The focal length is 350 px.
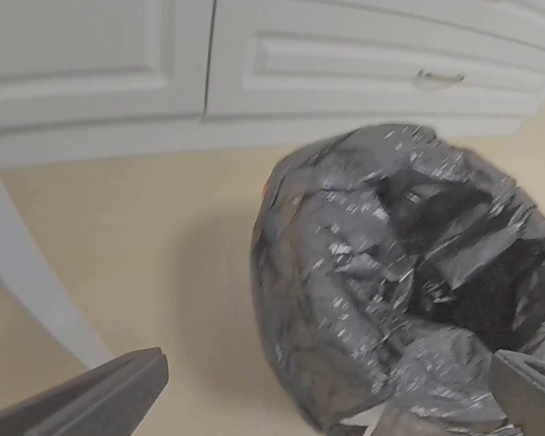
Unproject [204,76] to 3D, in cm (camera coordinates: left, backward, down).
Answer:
(9.3, -44.8, -18.5)

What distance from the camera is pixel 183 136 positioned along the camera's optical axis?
0.534 metres

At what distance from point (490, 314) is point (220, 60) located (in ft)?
1.396

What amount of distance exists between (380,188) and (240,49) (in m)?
0.286

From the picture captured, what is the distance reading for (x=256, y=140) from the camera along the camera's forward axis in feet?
1.904

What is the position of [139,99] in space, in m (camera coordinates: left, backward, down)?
(0.181, -0.450, -0.155)

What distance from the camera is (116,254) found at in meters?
0.444

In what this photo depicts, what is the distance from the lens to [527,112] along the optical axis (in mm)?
714

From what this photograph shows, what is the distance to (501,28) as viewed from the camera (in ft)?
1.571

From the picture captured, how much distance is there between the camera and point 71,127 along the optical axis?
0.460 m

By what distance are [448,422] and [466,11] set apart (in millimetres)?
558

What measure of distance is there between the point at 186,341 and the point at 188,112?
1.001 ft

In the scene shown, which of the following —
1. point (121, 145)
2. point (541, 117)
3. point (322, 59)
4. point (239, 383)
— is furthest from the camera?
point (541, 117)

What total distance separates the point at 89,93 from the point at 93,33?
0.083 m

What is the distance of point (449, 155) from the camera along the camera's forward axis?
0.279 metres

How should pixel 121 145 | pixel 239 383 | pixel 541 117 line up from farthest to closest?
pixel 541 117 → pixel 121 145 → pixel 239 383

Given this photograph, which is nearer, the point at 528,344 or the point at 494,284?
the point at 528,344

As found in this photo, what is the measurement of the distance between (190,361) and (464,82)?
64.4cm

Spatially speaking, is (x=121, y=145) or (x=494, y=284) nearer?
(x=494, y=284)

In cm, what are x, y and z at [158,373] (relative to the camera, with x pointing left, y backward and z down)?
(3.3, -9.8, 4.5)

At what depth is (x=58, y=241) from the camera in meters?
0.437

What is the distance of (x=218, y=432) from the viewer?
34.3 centimetres

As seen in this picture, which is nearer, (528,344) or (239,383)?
(528,344)
